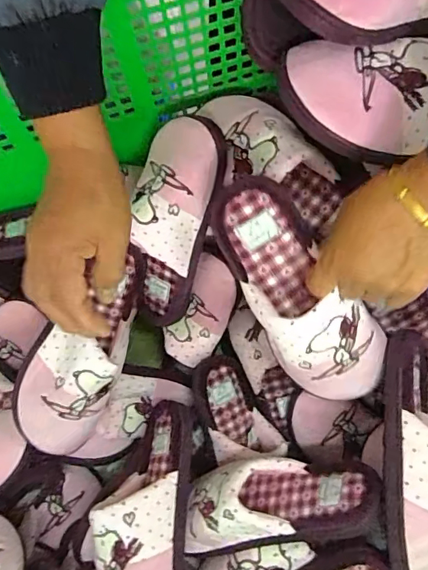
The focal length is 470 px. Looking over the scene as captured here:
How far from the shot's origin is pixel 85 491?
0.645m

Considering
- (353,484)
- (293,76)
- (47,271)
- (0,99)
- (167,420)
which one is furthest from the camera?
(167,420)

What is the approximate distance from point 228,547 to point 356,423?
0.216m

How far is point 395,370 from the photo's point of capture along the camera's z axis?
17.32 inches

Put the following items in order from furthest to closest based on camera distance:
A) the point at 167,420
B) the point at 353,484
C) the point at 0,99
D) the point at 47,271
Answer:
1. the point at 167,420
2. the point at 0,99
3. the point at 353,484
4. the point at 47,271

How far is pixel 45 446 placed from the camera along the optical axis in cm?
50.4

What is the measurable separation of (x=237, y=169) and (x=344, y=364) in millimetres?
224

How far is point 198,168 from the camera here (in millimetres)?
485

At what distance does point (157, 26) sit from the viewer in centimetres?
46.8

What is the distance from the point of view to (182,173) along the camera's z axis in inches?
19.36

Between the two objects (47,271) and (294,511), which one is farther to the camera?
(294,511)

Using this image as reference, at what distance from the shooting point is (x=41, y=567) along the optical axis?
58.3cm

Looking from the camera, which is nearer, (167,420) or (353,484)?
(353,484)

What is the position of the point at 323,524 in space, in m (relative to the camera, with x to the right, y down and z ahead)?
(0.102, 0.223, 0.423)

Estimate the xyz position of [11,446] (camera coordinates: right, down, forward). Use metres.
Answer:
(-0.224, 0.179, 0.525)

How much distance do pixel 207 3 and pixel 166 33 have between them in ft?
0.155

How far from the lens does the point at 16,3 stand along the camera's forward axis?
0.300m

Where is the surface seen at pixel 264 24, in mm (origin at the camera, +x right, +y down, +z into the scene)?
(43, -218, 408)

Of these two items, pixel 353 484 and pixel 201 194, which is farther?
pixel 201 194

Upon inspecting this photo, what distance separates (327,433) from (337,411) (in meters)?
0.032

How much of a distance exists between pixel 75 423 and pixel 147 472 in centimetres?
10.1

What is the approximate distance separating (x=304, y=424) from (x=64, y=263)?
1.254ft

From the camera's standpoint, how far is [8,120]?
51.1cm
